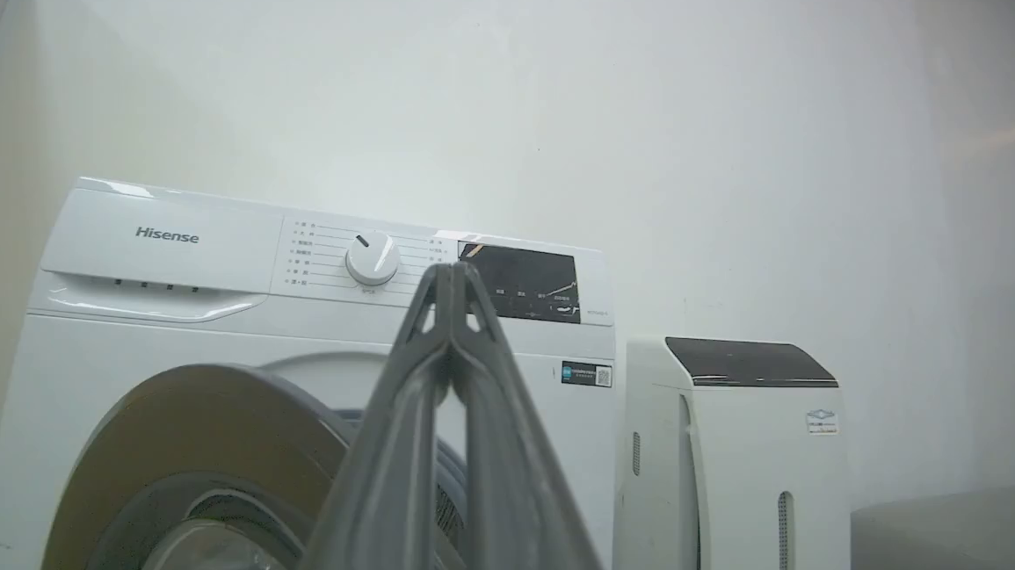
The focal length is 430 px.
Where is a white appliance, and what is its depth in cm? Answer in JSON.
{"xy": [733, 495], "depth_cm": 69.3}
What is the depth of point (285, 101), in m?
0.879
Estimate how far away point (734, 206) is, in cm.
103.5
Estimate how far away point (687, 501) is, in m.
0.711
